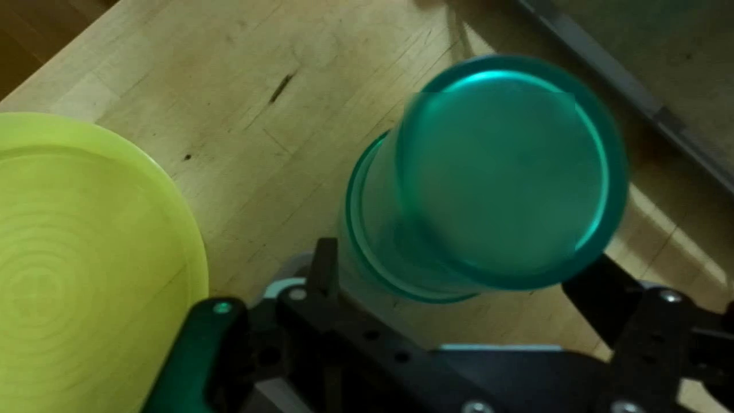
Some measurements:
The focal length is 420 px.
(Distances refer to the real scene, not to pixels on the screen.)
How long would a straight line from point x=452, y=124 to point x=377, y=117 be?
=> 14.6 centimeters
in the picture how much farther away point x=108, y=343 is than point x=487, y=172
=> 10.7 centimeters
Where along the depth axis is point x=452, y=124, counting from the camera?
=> 11.4 centimeters
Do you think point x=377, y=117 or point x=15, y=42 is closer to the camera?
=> Point x=377, y=117
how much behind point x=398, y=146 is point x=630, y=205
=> 15.1 centimeters
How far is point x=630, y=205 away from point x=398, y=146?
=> 21.8 centimeters
